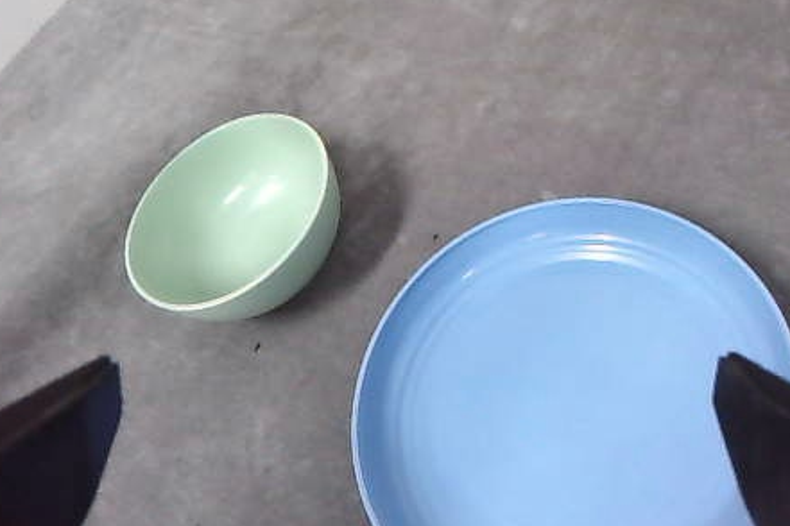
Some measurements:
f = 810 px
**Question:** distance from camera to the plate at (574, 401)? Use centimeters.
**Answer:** Roughly 37.1 cm.

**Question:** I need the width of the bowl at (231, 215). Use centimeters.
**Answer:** I'd estimate 13.2 cm.

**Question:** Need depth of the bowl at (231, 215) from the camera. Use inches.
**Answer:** Close to 21.1 in.

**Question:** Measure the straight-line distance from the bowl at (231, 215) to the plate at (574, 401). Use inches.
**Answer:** About 10.5 in.

